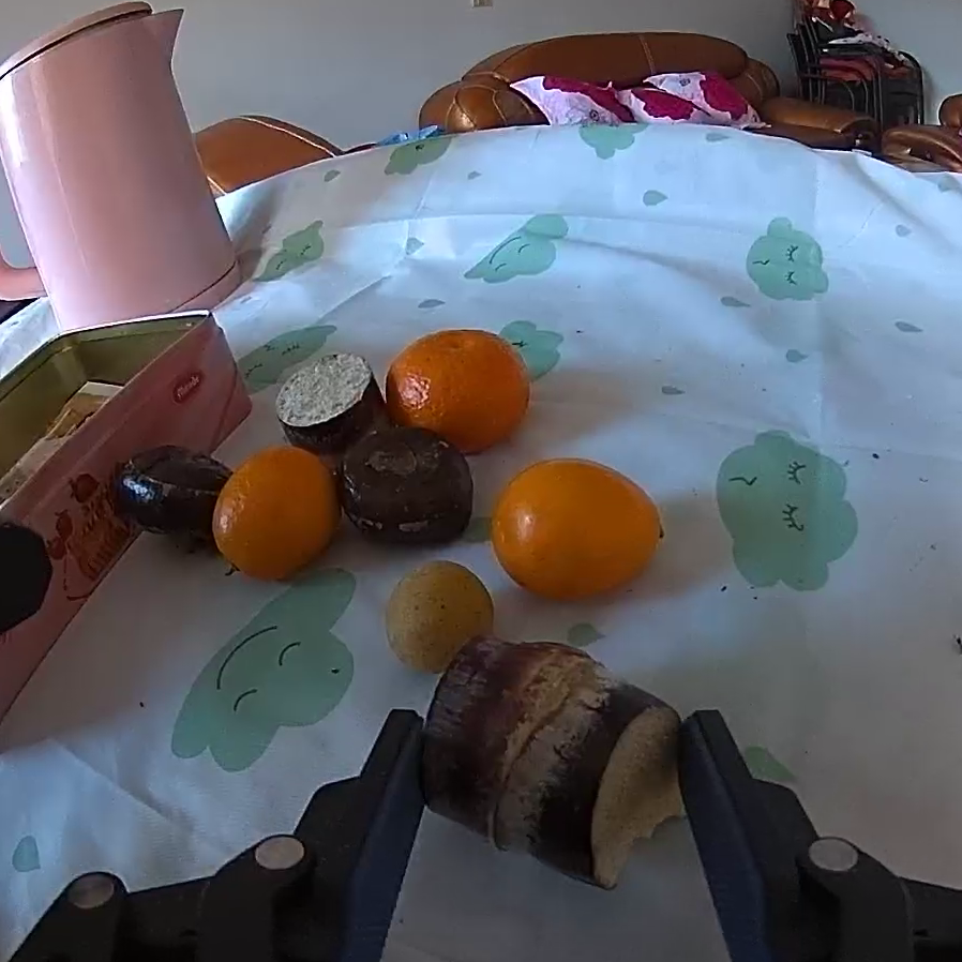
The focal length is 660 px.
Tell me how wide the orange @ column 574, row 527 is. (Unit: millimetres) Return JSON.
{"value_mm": 41}
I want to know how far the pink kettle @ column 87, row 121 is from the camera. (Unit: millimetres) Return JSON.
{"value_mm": 250}
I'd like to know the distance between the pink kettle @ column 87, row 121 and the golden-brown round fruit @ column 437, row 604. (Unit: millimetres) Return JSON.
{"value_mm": 378}
